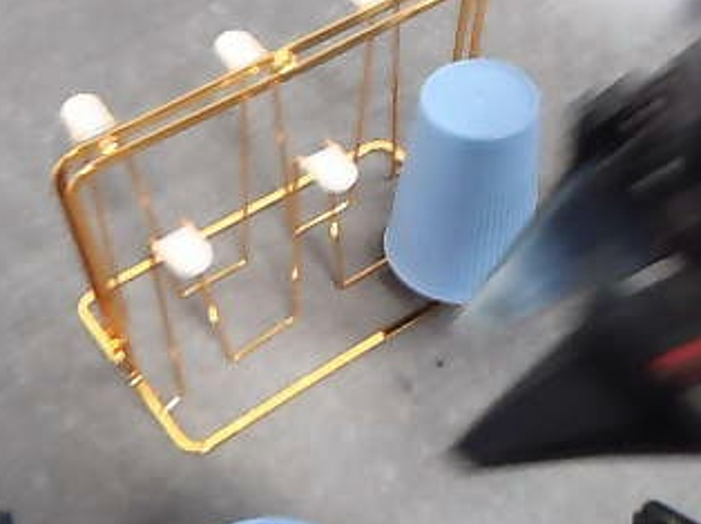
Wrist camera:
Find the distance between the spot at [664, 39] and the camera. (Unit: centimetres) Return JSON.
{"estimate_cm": 74.1}
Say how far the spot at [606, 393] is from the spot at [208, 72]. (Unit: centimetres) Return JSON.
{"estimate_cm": 51.8}
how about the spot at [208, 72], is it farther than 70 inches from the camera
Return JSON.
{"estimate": false}
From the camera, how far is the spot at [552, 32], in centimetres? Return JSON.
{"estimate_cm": 74.6}
